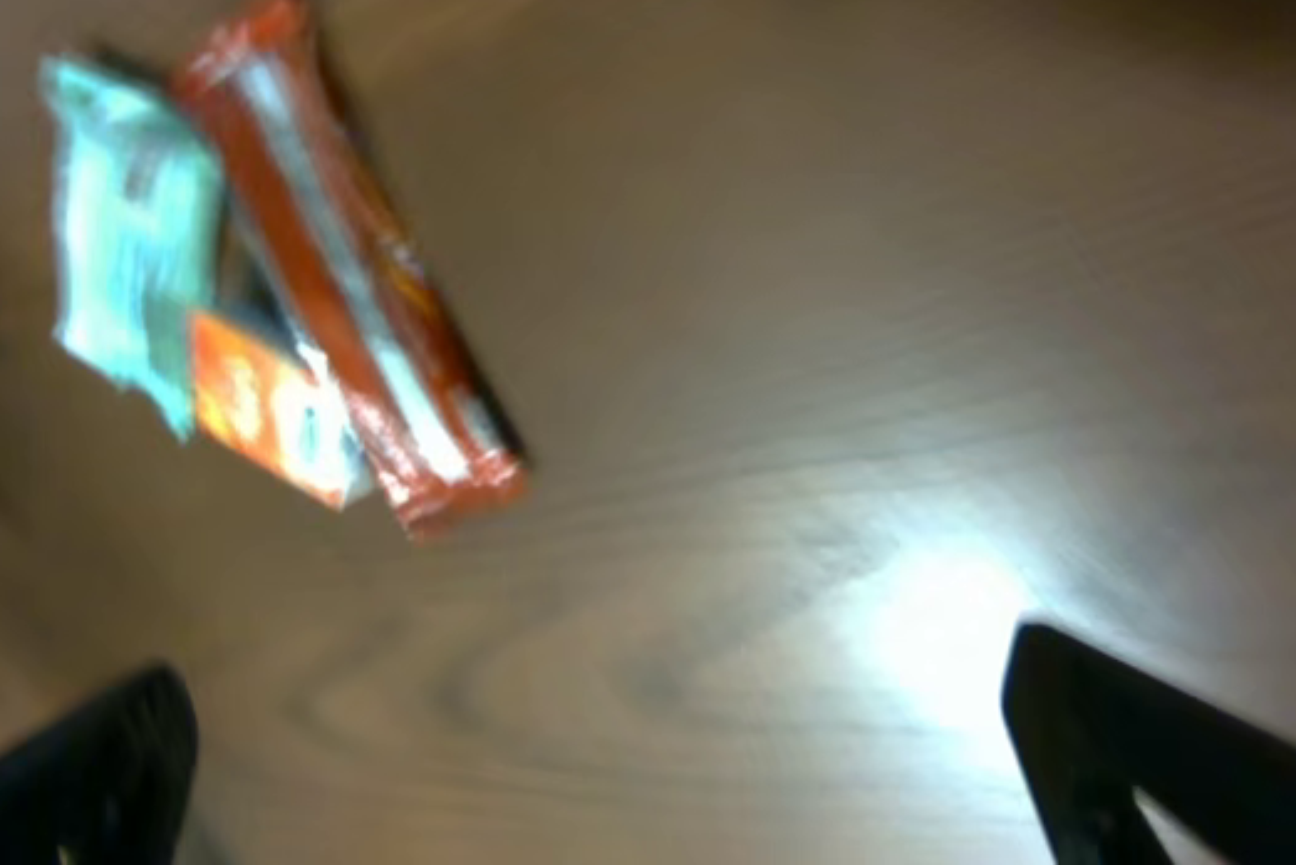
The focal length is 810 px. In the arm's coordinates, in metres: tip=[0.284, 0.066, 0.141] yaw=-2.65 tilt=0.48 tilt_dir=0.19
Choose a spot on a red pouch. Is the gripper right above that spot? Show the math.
Red pouch: at (253, 95)
Spot straight below the gripper: (821, 403)
Offset right in the picture ≈ -0.197 m
Offset up in the picture ≈ 0.087 m
Picture right, in the arm's axes = (cos(yaw), sin(yaw)) = (cos(-2.65), sin(-2.65)) = (-0.882, -0.472)
Picture up, in the arm's axes = (-sin(yaw), cos(yaw)) = (0.472, -0.882)
Move = offset right × picture right + offset up × picture up = -0.197 × (-0.882, -0.472) + 0.087 × (0.472, -0.882) = (0.215, 0.016) m
Target = tip + move = (0.284, 0.066) + (0.215, 0.016) = (0.499, 0.082) m
Length of the move = √(0.215² + 0.016²) = 0.216 m
Lined up (within 0.02 m)? 0.216 ≥ 0.02, so no
